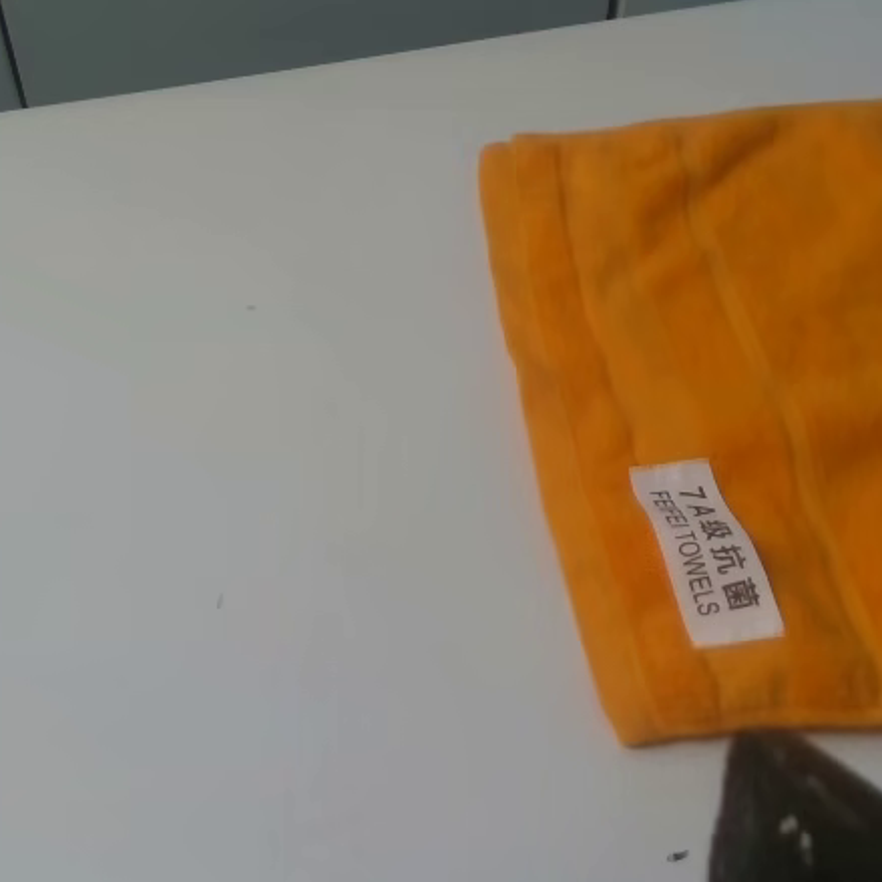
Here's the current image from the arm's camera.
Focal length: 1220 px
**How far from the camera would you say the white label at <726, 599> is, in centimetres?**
I'd say 42.8 cm.

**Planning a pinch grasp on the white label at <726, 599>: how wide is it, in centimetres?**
Roughly 3.0 cm.

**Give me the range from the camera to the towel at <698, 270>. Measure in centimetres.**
About 52.9 cm from the camera.

